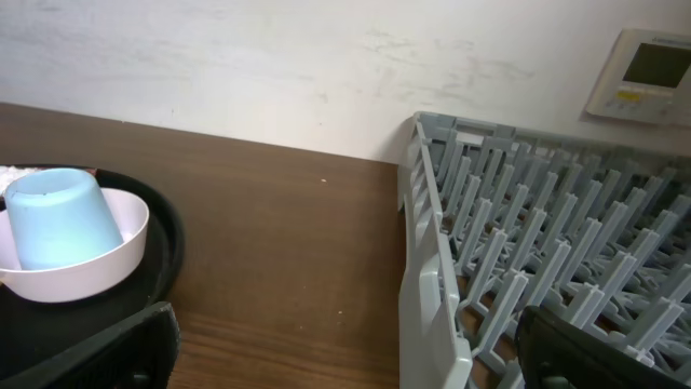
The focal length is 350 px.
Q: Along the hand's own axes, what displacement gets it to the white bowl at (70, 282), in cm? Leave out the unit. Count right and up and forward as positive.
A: -20.6, -9.9, 13.7
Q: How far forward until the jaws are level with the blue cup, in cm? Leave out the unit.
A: 15.0
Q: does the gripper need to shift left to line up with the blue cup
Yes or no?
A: yes
